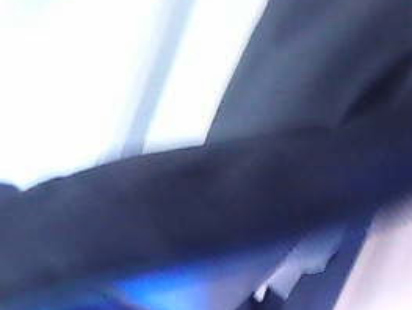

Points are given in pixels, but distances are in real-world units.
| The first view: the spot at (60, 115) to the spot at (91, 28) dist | 87 millimeters |
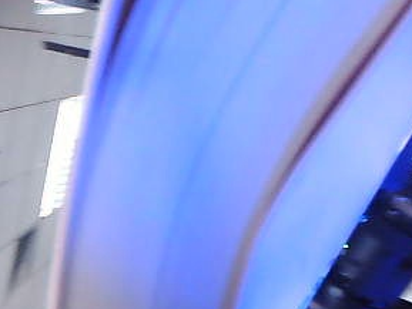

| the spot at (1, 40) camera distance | 3974 millimeters |
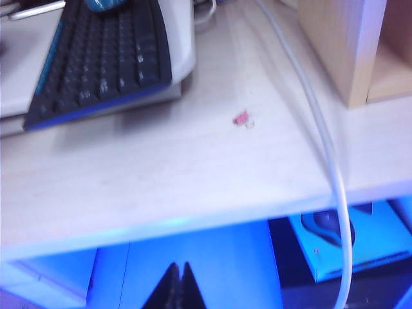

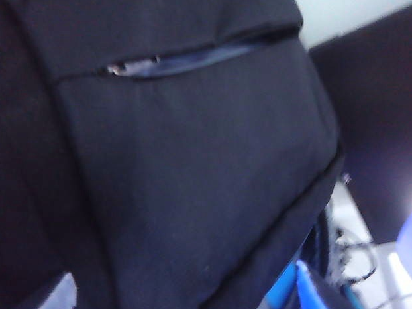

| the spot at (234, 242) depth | 171 millimeters |
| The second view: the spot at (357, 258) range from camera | 393 millimeters |
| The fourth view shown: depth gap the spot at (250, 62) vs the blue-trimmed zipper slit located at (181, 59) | 44 millimeters |
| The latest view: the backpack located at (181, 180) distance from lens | 147 millimeters |
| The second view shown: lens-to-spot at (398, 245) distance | 378 millimeters |
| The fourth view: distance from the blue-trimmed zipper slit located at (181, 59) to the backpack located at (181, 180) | 66 millimeters |
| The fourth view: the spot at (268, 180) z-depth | 205 millimeters |
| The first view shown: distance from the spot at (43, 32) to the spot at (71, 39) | 26 millimeters |
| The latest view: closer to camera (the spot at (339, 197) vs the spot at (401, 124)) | the spot at (401, 124) |
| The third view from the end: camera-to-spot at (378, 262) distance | 385 millimeters |
